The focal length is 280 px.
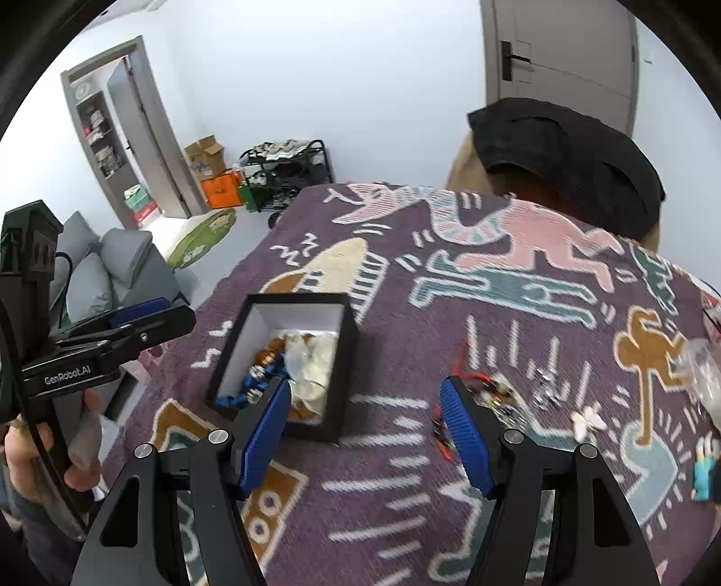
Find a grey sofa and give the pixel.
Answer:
(104, 275)

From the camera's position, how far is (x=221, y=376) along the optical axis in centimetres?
21.1

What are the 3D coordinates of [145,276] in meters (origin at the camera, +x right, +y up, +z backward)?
(-1.147, 0.175, -1.111)

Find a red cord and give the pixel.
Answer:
(478,376)

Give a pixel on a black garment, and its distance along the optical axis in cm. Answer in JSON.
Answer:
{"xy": [568, 162], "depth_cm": 39.6}

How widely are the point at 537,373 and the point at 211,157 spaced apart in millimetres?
2567

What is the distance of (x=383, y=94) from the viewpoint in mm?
1236

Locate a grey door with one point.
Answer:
(559, 59)

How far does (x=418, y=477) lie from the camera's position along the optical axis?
0.185 meters

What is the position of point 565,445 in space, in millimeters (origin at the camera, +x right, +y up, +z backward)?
(174, -117, -173)

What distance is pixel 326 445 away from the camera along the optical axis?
212 millimetres

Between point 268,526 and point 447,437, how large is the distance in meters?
0.167

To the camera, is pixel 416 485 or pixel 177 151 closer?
pixel 416 485

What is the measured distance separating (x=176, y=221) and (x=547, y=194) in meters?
3.156

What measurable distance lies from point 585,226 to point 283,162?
5.786 feet

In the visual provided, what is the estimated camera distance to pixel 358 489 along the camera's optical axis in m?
0.185

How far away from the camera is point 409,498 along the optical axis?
0.175 m

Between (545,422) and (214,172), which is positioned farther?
(214,172)

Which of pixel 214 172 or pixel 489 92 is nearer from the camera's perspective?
pixel 489 92

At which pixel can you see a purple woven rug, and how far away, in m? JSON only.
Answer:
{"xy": [409, 454], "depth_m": 0.199}

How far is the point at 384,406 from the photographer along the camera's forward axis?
0.229 meters

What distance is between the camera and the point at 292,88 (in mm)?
1326
